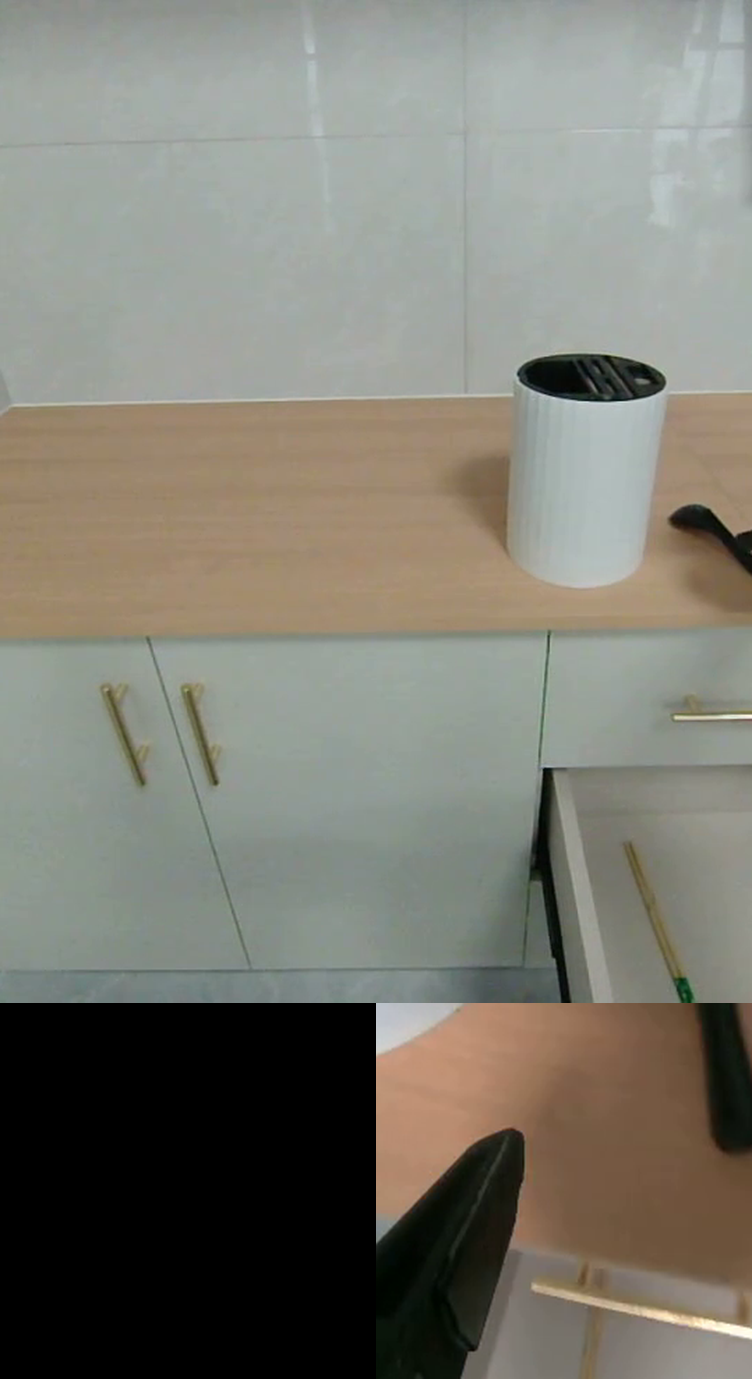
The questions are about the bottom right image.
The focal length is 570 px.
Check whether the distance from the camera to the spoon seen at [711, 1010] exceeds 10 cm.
Yes.
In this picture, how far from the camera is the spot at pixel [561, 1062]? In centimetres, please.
Around 25.1 cm.
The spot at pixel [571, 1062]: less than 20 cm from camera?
No.
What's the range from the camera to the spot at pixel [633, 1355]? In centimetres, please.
Around 61.6 cm.
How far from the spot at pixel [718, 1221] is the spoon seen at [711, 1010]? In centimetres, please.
Around 9.1 cm.
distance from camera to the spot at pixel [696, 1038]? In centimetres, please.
Around 24.5 cm.
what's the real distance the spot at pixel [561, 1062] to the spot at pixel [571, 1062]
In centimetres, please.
Around 0.4 cm.
